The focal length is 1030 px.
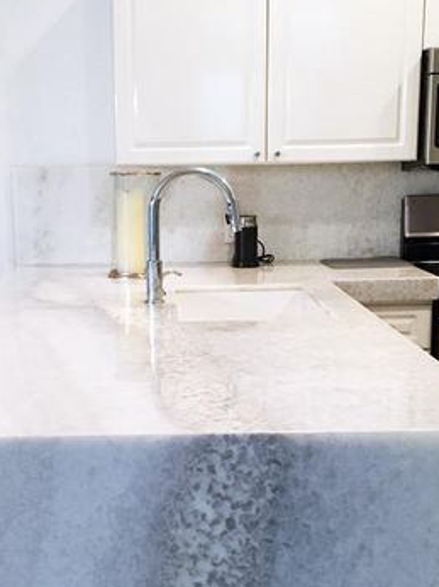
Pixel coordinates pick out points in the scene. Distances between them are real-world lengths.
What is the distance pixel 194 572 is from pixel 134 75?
2.42m

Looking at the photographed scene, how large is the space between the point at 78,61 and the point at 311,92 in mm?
900

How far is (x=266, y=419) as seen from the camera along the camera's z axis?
1571 mm

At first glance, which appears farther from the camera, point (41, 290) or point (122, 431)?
point (41, 290)

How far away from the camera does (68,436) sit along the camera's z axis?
4.91 feet

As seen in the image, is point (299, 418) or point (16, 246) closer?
point (299, 418)

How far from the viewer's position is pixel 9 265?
13.2 ft

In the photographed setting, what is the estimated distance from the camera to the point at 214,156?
3.72 metres

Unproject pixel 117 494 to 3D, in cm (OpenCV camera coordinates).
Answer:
(-15, 30, 151)

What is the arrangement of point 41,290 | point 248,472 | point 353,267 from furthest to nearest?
point 353,267, point 41,290, point 248,472

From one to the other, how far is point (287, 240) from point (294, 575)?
8.73 feet

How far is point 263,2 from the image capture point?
3.63m

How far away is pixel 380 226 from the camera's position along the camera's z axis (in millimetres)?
4138

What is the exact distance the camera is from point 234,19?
3634 mm

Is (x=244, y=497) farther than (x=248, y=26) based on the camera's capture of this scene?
No

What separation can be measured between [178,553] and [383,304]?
2.18 metres

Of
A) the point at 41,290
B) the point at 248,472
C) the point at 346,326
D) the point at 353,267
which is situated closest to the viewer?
the point at 248,472

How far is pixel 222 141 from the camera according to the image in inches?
146

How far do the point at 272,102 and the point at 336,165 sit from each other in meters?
0.50

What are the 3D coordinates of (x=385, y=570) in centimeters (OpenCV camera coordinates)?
(25, 42, 154)

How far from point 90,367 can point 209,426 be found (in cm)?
50

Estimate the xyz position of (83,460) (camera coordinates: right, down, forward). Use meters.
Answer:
(-0.20, 0.25, 1.50)

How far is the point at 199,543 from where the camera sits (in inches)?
60.1
